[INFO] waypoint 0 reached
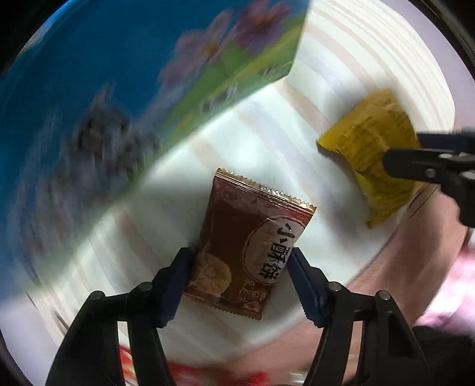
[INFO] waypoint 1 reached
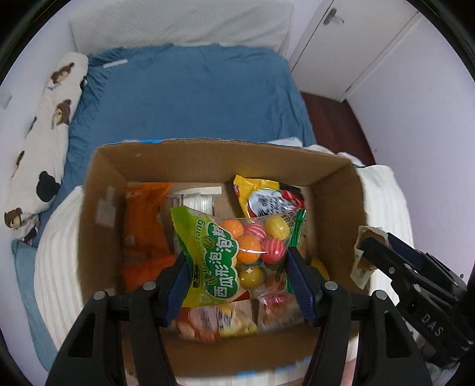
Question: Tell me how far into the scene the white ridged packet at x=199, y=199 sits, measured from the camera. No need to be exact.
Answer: Depth: 23 cm.

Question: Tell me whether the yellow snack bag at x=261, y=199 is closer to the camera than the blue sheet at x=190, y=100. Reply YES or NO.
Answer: YES

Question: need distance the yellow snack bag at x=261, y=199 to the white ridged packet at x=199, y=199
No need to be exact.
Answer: I'd say 8 cm.

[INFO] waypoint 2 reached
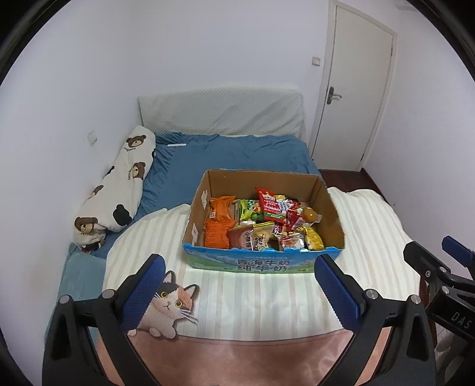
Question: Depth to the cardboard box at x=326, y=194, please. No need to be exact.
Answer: The camera is 44 cm from the cardboard box at x=326, y=194.

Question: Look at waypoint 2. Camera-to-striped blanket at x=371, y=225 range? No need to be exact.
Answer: It's roughly 45 cm from the lens.

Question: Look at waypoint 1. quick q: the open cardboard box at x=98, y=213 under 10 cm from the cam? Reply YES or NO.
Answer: NO

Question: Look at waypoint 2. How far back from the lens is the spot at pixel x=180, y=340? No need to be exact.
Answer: Roughly 29 cm from the viewpoint.

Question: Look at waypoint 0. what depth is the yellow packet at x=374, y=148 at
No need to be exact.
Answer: It's roughly 10 cm from the lens.

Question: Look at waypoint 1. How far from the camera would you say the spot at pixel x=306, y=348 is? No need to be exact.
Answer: Around 16 cm.

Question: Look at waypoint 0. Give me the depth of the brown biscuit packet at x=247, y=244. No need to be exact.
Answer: Around 10 cm.

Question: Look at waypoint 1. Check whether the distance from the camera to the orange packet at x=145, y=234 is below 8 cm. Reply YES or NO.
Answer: NO

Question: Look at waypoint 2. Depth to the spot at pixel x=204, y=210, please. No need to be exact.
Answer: About 49 cm.

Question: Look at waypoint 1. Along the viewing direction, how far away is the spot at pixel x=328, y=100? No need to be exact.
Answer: That's 164 cm.

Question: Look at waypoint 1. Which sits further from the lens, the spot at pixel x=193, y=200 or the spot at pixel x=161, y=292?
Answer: the spot at pixel x=193, y=200

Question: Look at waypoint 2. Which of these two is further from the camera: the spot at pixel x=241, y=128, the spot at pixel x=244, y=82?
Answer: The spot at pixel x=241, y=128, by depth.

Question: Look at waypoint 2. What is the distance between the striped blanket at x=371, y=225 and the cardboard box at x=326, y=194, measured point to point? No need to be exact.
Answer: About 20 cm, straight-line.

